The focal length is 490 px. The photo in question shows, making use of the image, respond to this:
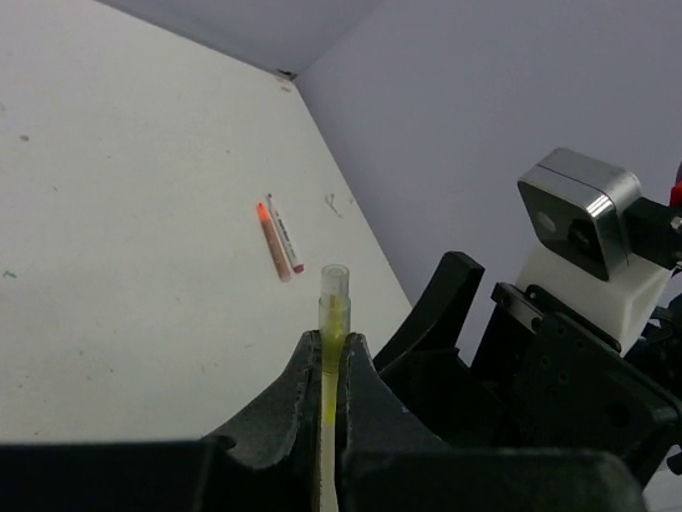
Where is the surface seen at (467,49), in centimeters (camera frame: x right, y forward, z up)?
(21.2, 80.0, 34.6)

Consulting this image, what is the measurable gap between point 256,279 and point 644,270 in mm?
417

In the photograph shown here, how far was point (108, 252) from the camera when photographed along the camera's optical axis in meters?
0.404

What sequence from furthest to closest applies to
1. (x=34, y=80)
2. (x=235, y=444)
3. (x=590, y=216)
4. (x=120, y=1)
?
(x=120, y=1) > (x=34, y=80) > (x=590, y=216) > (x=235, y=444)

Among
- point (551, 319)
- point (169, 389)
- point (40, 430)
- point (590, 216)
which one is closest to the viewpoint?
point (590, 216)

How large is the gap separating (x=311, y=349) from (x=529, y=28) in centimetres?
79.7

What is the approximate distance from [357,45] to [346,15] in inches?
2.27

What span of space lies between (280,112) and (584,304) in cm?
68.2

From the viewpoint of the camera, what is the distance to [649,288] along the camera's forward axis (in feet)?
0.563

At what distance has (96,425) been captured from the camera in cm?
32.9

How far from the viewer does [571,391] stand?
17.1 centimetres

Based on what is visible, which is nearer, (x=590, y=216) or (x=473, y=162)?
(x=590, y=216)

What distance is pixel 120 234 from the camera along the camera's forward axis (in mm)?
422

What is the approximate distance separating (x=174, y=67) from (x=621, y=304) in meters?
0.595

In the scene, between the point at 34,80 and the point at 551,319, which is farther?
the point at 34,80

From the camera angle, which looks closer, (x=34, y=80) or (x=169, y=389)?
(x=169, y=389)

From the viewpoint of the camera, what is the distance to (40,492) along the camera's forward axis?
0.033 meters

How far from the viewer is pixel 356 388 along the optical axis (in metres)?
0.099

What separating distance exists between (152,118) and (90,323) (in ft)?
0.856

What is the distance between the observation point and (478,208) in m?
0.804

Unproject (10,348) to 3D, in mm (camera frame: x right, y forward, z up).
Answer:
(-207, 313, -58)

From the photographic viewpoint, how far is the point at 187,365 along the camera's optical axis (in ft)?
1.343

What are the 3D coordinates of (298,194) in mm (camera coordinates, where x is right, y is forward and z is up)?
(-60, 702, 87)
